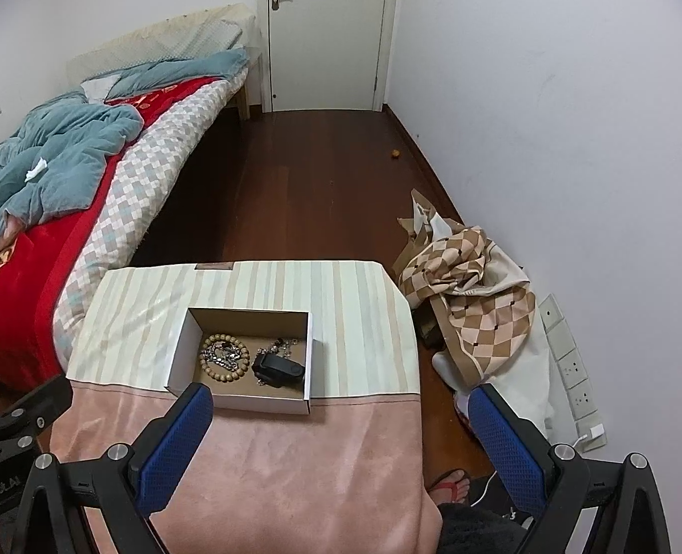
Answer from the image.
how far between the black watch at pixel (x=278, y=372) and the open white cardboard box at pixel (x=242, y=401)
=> It comes to 57 millimeters.
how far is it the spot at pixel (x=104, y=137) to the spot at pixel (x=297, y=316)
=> It's about 840 millimeters.
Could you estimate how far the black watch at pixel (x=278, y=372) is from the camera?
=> Approximately 357 millimeters.
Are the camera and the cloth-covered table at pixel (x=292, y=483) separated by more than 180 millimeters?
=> yep
